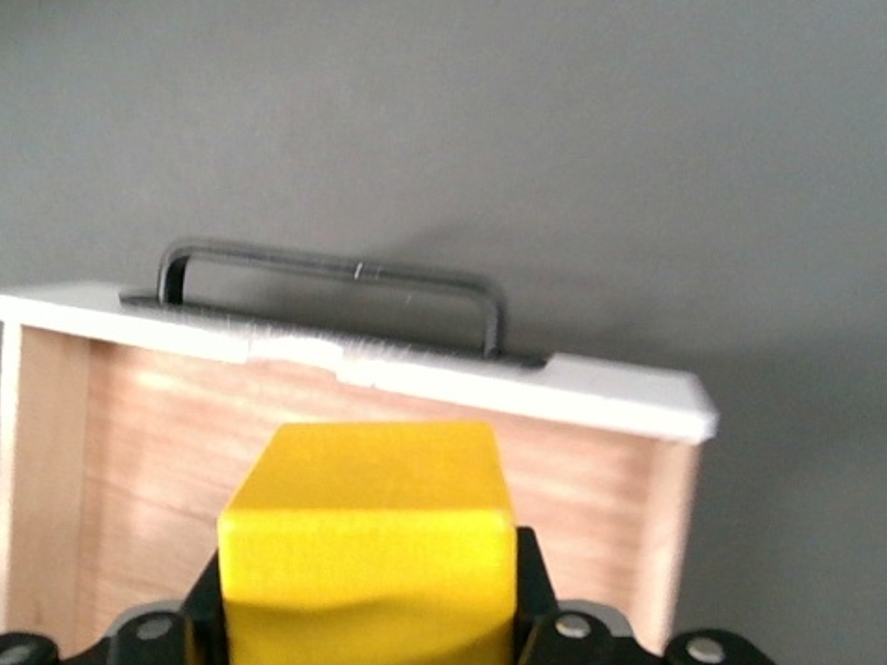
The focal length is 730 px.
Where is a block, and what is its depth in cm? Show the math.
Position in the image: (368, 538)
Opposite edges: (225, 593), (514, 593)
Apparent size = 514 - 225 = 289 px
Actual size ≈ 5.0 cm
Distance = focal length * actual size / apparent size = 730 * 5.0 / 289 = 12.6 cm
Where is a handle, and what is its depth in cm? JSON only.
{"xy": [198, 249], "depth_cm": 35.8}
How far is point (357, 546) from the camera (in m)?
0.12
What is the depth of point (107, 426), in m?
0.38
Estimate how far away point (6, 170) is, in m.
0.49
